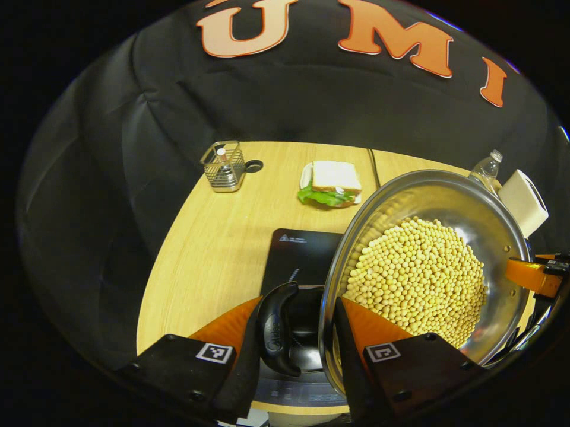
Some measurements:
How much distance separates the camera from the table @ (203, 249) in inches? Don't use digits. twelve inches
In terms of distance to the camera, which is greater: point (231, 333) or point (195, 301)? point (195, 301)
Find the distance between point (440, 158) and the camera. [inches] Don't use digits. eighteen inches
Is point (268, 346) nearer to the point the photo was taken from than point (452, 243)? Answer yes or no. yes
